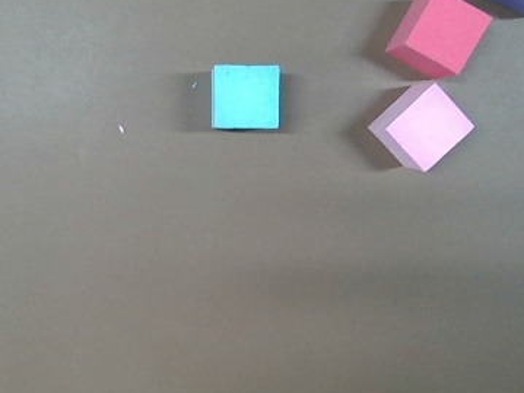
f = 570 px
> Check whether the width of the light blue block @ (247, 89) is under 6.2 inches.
yes
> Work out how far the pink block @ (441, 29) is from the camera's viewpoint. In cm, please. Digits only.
52.4
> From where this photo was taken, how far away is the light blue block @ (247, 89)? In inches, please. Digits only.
21.1
